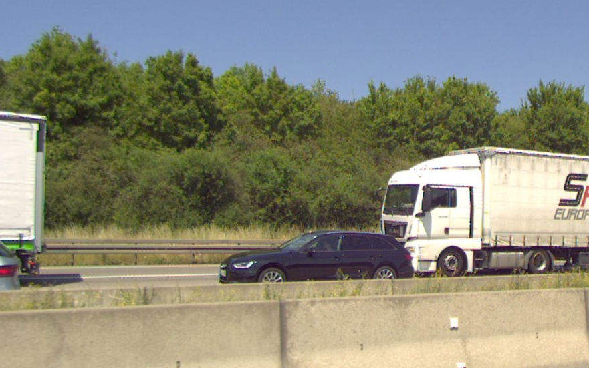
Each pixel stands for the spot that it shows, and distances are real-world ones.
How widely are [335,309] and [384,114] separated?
136ft

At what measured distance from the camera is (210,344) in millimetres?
5480

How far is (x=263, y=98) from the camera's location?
44604 mm

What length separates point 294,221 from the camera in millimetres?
37367

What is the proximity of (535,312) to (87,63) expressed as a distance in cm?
3783

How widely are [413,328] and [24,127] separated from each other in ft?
42.8

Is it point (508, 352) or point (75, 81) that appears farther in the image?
point (75, 81)

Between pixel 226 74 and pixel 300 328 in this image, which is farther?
pixel 226 74

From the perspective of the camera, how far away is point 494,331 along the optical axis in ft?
20.9

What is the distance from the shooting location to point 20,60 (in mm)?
45326

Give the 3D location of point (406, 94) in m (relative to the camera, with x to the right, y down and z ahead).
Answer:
(8.17, -6.33, 47.93)

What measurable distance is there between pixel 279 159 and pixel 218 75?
14503mm

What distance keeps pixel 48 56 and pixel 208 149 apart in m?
9.90

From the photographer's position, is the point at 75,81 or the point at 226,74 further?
the point at 226,74

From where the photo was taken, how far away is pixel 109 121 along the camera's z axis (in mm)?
39837

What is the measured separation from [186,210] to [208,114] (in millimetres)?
8412

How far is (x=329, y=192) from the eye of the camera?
126ft

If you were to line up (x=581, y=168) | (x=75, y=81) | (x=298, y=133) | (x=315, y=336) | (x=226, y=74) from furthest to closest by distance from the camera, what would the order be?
(x=226, y=74)
(x=298, y=133)
(x=75, y=81)
(x=581, y=168)
(x=315, y=336)

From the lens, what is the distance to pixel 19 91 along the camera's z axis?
127 feet

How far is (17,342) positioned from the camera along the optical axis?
5016 millimetres

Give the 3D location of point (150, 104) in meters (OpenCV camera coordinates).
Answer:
(-8.02, -4.32, 40.60)

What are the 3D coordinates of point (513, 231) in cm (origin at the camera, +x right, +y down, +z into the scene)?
(732, 150, 2118)

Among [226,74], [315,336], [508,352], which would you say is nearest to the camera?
[315,336]
